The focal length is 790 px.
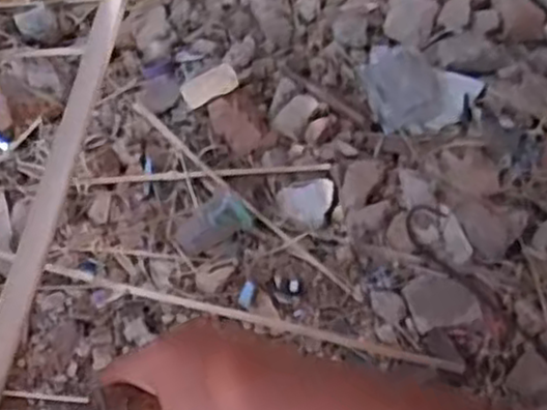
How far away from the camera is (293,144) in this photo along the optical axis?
1084 mm

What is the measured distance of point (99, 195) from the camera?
1030mm

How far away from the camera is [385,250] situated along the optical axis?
3.280ft

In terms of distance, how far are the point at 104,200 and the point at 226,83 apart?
9.01 inches

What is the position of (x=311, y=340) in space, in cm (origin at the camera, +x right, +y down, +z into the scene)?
(4.3, 15.7, 91.5)

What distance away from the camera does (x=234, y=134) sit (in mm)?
1079

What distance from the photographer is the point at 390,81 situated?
116.0cm

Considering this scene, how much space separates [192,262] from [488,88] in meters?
0.500

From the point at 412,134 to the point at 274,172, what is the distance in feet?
0.675

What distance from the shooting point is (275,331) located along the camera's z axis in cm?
92.3

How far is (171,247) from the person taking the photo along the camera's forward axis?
98.9cm

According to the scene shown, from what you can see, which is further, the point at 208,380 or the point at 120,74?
the point at 120,74

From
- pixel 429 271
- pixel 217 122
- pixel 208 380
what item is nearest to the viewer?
pixel 208 380

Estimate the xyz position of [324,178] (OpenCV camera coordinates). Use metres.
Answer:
(0.066, -0.034, 1.038)

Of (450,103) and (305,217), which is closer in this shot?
(305,217)

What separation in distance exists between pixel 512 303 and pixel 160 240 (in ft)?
1.410

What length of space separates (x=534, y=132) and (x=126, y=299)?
0.591 metres

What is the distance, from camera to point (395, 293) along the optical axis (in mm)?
958

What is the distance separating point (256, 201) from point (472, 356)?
0.326 meters

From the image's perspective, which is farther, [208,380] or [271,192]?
[271,192]

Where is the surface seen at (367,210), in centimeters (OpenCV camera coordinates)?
(11.9, 0.8, 102.4)

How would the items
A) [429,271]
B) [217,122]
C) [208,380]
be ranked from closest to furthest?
[208,380] → [429,271] → [217,122]

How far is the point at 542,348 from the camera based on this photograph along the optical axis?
885 millimetres
